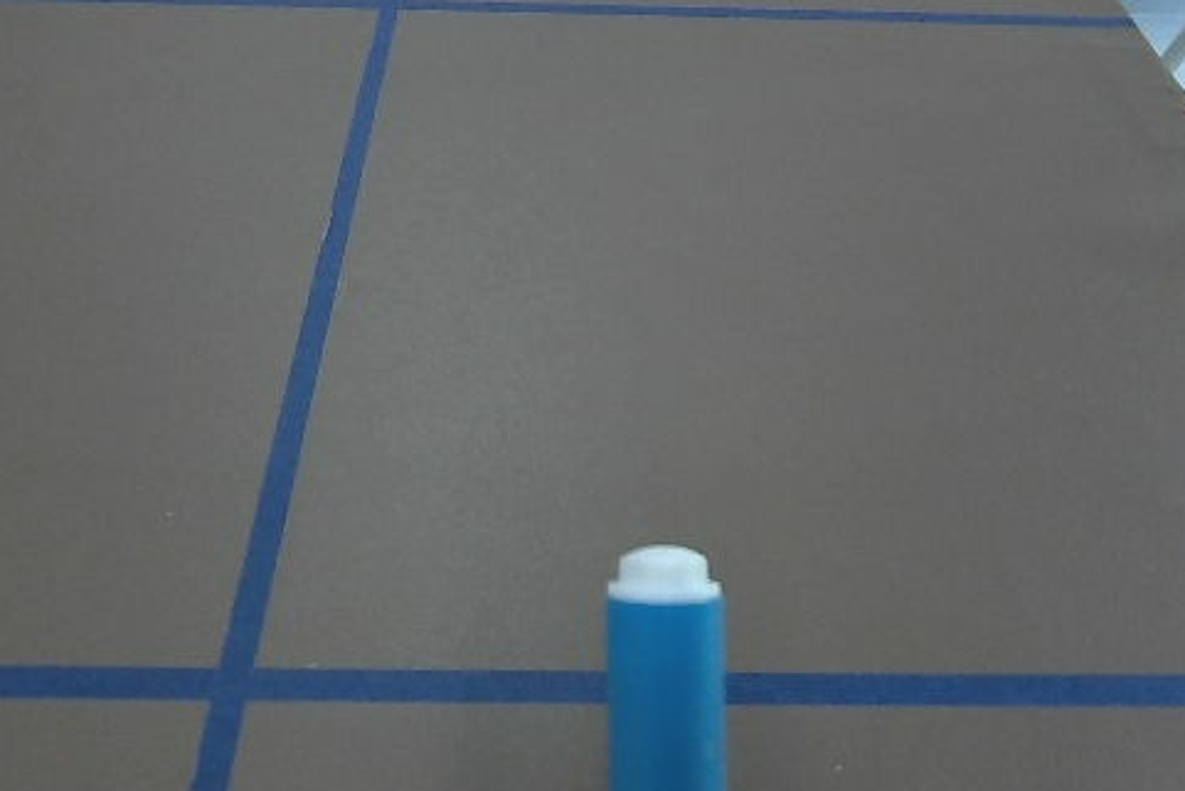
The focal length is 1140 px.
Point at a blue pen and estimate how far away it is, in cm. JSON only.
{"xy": [663, 602], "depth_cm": 24.9}
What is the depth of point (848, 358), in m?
0.425
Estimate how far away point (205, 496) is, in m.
0.370
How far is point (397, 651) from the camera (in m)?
0.333
